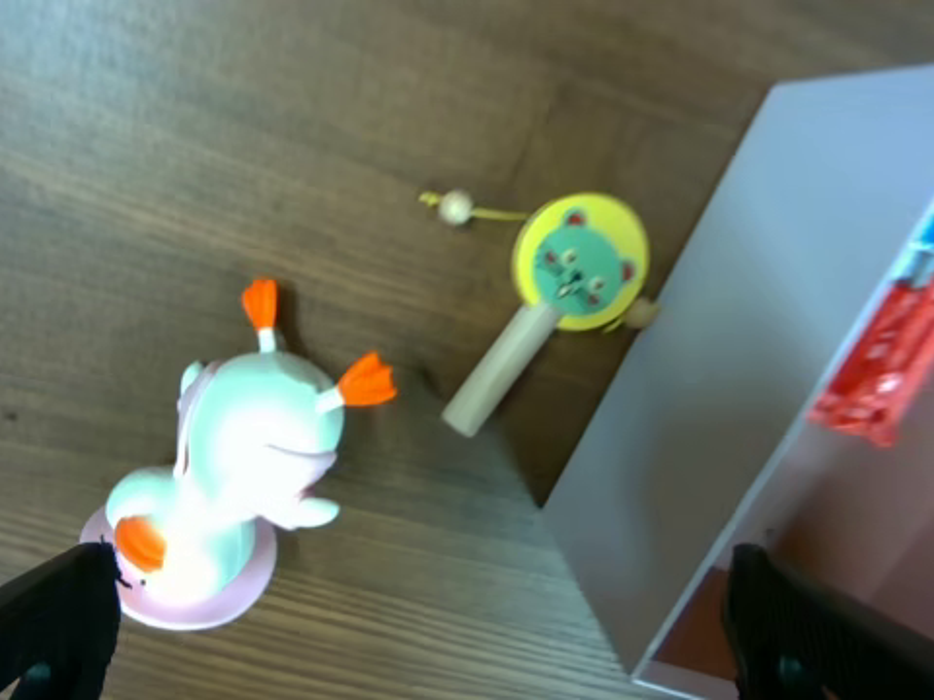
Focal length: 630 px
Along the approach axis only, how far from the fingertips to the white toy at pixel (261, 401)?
The white toy at pixel (261, 401) is 101 mm ahead.

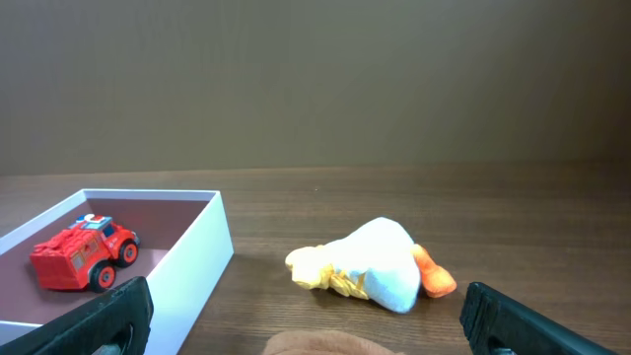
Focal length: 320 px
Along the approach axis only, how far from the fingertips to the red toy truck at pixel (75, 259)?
The red toy truck at pixel (75, 259) is 185 mm ahead.

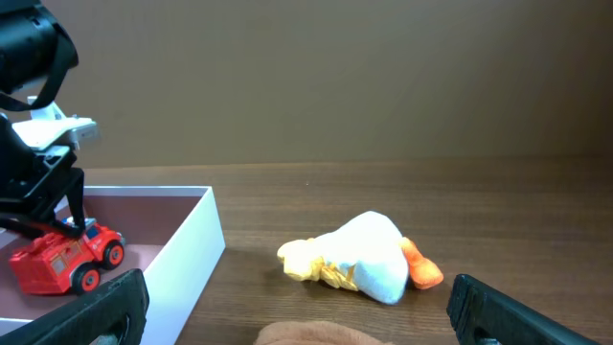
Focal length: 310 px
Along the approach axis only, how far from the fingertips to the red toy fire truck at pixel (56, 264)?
The red toy fire truck at pixel (56, 264) is 171 mm ahead.

